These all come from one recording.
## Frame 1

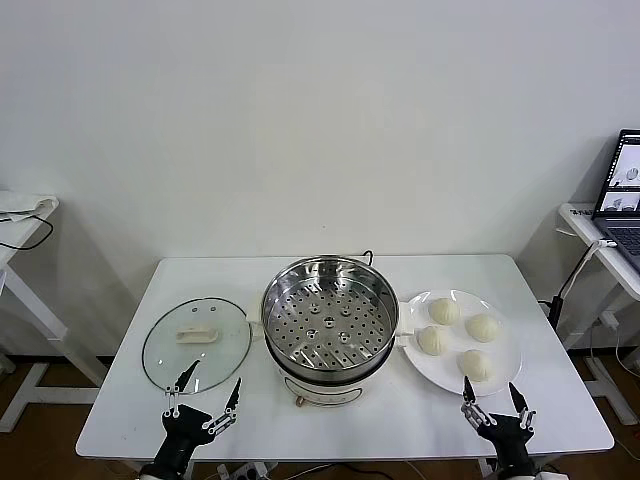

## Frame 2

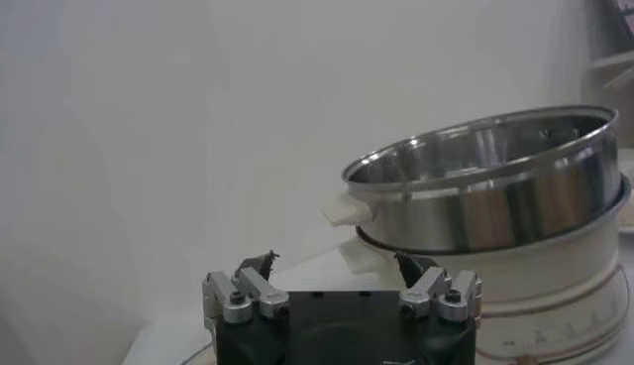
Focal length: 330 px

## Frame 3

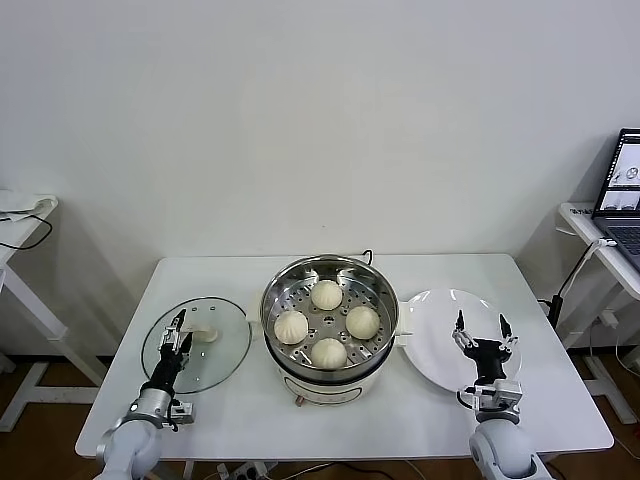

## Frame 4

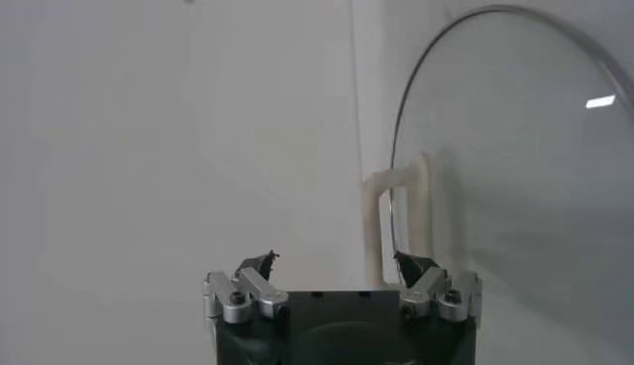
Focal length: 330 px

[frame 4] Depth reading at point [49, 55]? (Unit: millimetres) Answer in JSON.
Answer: {"answer_mm": 477}
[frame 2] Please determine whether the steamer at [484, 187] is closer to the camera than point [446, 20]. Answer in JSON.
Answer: {"answer": true}
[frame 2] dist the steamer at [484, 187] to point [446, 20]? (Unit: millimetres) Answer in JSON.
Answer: {"answer_mm": 651}
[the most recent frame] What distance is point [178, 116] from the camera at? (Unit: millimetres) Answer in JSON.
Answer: {"answer_mm": 496}
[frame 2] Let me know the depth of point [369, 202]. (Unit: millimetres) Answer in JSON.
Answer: {"answer_mm": 344}
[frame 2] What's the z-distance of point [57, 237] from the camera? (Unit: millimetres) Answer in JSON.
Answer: {"answer_mm": 585}
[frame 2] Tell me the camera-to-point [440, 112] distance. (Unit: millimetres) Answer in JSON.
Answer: {"answer_mm": 782}
